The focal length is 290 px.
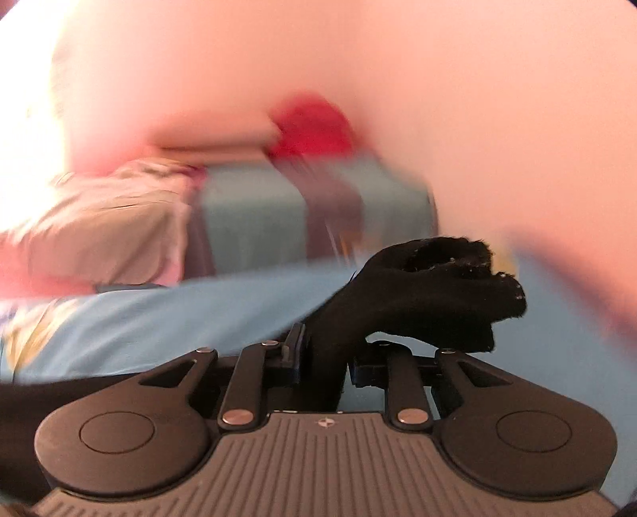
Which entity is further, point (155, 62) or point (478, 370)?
point (155, 62)

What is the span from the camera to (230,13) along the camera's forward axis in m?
0.889

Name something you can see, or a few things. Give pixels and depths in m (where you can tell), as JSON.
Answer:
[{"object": "pants", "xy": [430, 286]}, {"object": "blue patterned pillow", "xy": [279, 215], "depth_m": 0.717}]

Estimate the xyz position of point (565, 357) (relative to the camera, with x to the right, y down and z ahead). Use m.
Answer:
(0.245, 0.101, 0.220)

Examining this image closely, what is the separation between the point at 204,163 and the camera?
2.977ft

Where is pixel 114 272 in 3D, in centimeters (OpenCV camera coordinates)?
(-54.1, 3.2, 61.9)

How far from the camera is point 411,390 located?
0.067m

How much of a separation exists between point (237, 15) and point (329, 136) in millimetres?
701

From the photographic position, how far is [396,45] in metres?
0.935

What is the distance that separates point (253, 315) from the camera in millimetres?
268

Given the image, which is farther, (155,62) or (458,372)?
(155,62)

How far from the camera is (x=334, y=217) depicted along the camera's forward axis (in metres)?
0.764

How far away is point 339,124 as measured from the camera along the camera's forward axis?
3.600 feet

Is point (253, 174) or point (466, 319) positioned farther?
point (253, 174)

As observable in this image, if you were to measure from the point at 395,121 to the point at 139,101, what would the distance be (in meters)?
1.059

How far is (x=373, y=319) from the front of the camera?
0.094 m

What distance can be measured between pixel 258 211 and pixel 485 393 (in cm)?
68.6

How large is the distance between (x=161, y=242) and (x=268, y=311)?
0.512 metres
